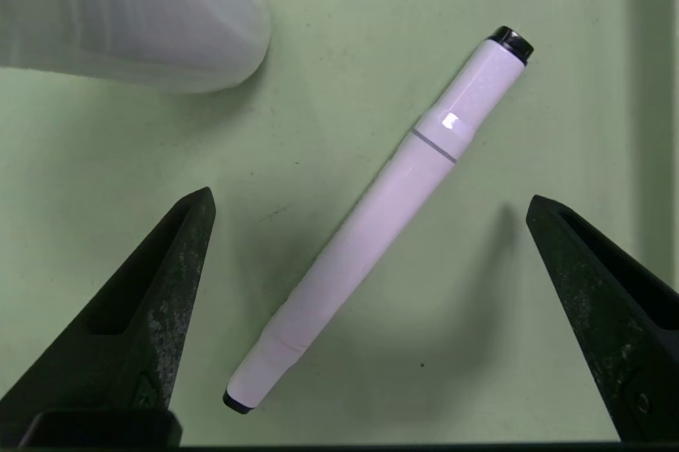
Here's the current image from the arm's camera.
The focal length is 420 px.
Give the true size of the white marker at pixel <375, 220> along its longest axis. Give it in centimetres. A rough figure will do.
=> 15
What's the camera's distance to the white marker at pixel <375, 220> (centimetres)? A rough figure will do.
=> 13
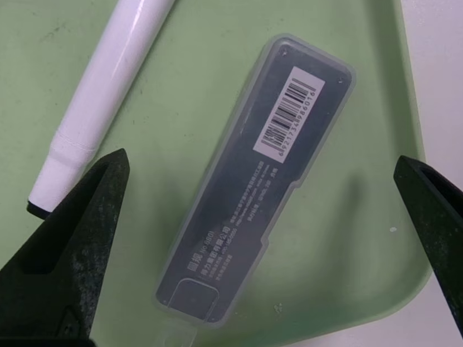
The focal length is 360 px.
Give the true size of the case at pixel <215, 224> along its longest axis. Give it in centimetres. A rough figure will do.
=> 12
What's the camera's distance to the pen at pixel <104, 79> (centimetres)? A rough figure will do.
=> 13
